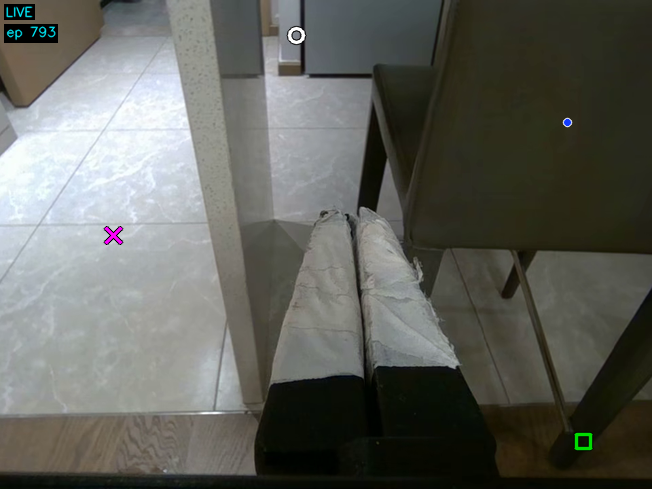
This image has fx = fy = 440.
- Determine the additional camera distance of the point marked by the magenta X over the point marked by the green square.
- Taking the point marked by the green square as the reference, the point marked by the magenta X is farther away by 20.1 in.
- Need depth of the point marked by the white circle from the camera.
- The estimated depth of the point marked by the white circle from the camera is 80.6 in.
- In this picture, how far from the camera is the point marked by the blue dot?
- Seen from the camera, the point marked by the blue dot lies at a depth of 14.4 in.
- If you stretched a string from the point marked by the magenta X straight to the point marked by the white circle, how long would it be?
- The point marked by the magenta X and the point marked by the white circle are 52.4 in apart.
